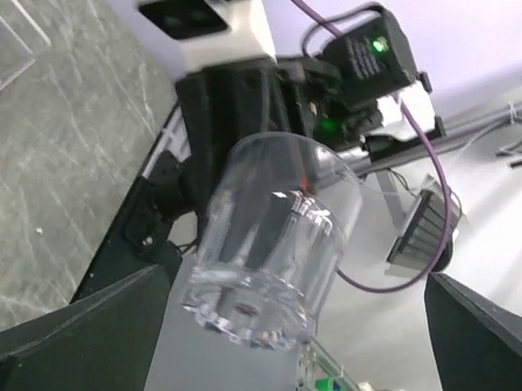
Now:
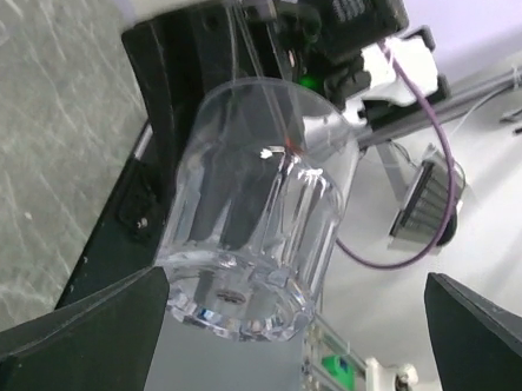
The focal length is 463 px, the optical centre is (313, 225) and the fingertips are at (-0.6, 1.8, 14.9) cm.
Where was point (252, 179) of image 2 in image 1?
[271, 215]
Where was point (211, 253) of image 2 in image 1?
[234, 273]
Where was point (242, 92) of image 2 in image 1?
[270, 141]
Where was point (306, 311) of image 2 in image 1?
[307, 328]
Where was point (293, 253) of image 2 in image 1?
[300, 279]
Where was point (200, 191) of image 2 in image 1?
[230, 222]
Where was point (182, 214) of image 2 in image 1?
[213, 240]
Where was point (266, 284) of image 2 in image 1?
[276, 302]
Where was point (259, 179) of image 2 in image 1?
[277, 216]
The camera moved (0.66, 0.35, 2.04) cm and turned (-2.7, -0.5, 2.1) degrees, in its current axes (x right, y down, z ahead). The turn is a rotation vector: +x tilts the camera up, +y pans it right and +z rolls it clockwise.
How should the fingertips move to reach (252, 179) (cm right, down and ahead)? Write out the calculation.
In image 1: (271, 215)
Lens distortion: small
Corrected for the turn = (271, 215) rotated by (2.7, 0.5, -2.1) degrees = (274, 195)
Parallax in x = 274 - 252 = 22 px
Pixels from centre = 274 - 313 = -39 px
Depth = (focal length * move right - pixels from centre * move ahead) / parallax = (463 * 0.66 - (-39) * 2.04) / 22 = (305.58 - (-79.56)) / 22 = 385.14 / 22 = 17.5 cm
Right of the camera = (x - centre x) * depth / focal length = (252 - 313) * 17.5 / 463 = -2.3 cm
Down from the camera = (y - centre y) * depth / focal length = (179 - 225) * 17.5 / 463 = -1.7 cm
Offset = (right, down, depth) - fingertips = (-2.3, -1.7, 17.5) - (-0.6, 1.8, 14.9) = (-1.7, -3.5, 2.6) cm
Between the fingers? no
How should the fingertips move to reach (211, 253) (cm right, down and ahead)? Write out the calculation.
In image 1: (234, 273)
Lens distortion: small
Corrected for the turn = (234, 273) rotated by (2.7, 0.5, -2.1) degrees = (240, 254)
Parallax in x = 240 - 211 = 29 px
Pixels from centre = 240 - 313 = -73 px
Depth = (focal length * move right - pixels from centre * move ahead) / parallax = (463 * 0.66 - (-73) * 2.04) / 29 = (305.58 - (-148.92)) / 29 = 454.5 / 29 = 15.7 cm
Right of the camera = (x - centre x) * depth / focal length = (211 - 313) * 15.7 / 463 = -3.5 cm
Down from the camera = (y - centre y) * depth / focal length = (253 - 225) * 15.7 / 463 = 0.9 cm
Offset = (right, down, depth) - fingertips = (-3.5, 0.9, 15.7) - (-0.6, 1.8, 14.9) = (-2.9, -0.9, 0.8) cm
Between the fingers? maybe
